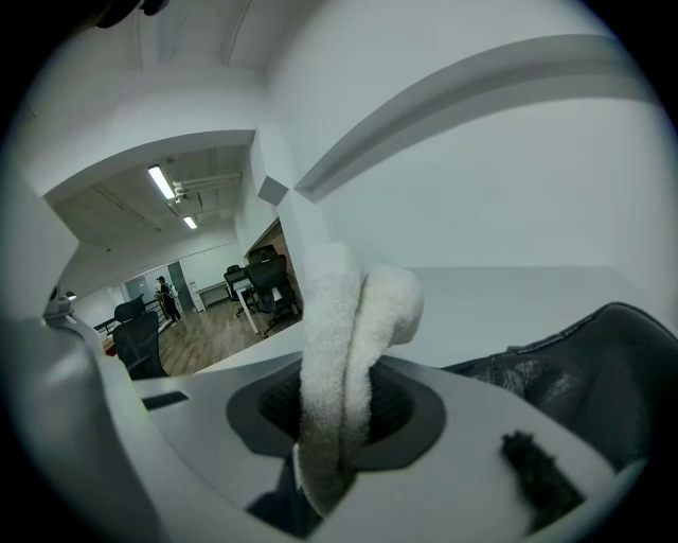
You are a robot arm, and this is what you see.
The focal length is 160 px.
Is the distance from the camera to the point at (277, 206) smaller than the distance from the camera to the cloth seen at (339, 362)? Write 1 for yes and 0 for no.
0

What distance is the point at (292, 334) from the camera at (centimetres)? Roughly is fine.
Its depth is about 46 centimetres.

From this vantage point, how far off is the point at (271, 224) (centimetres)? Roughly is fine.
196 centimetres from the camera.

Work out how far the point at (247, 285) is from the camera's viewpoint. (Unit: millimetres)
Estimated at 2213 millimetres.

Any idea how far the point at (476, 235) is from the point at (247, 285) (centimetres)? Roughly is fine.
Around 261 centimetres.

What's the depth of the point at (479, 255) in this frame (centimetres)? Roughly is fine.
I'd estimate 53 centimetres.

